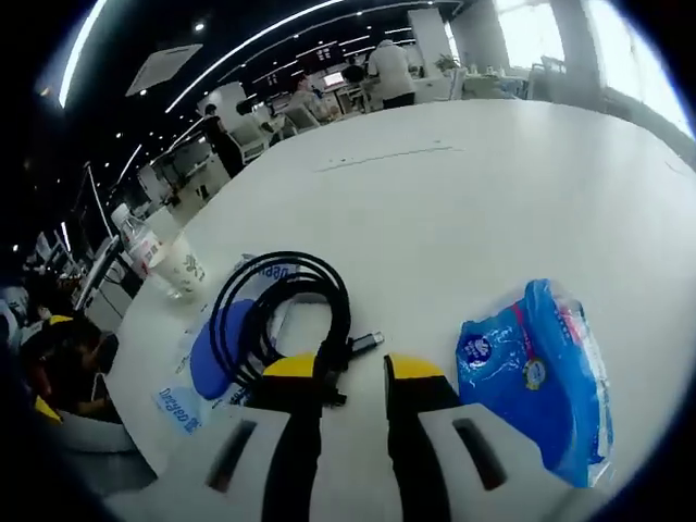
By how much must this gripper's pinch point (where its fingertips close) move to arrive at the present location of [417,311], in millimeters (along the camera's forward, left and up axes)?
(36, -37, 14)

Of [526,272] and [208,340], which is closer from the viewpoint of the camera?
[526,272]

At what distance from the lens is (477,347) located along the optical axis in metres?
0.114

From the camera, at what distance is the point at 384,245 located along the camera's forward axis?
22.8 centimetres

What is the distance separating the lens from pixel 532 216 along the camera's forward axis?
7.28 inches

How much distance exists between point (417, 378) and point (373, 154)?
42.8cm

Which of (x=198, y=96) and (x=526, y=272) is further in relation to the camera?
(x=198, y=96)

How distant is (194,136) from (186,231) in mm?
4962

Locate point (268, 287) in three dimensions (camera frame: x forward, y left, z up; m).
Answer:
(0.220, 0.085, -0.031)

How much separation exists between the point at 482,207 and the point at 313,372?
0.233 metres

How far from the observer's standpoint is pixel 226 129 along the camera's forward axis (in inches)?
102.50

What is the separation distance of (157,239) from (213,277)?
11.8 centimetres

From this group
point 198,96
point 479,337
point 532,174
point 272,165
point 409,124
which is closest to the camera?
point 479,337

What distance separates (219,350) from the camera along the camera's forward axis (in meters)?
0.160

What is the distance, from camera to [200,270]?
0.277m

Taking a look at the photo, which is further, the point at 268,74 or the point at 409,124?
the point at 268,74

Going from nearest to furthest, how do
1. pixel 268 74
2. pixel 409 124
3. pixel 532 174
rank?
pixel 532 174 → pixel 409 124 → pixel 268 74

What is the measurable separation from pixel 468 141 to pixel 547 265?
320 mm

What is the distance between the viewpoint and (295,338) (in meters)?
0.179

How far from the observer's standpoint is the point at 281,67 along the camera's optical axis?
2.441 m

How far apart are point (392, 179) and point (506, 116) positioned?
18.56 inches

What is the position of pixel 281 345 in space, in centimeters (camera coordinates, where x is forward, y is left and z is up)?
(17.8, 6.0, -7.5)

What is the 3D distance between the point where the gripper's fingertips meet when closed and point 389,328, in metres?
0.037

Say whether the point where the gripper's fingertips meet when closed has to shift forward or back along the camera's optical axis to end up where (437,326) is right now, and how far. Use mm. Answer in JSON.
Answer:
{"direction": "forward", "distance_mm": 21}

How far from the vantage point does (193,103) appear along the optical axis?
10.300 ft

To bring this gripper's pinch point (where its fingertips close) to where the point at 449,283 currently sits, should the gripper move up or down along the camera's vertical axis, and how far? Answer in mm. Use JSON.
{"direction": "up", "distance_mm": 34}

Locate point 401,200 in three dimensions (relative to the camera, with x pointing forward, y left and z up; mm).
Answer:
(277, -62, 70)
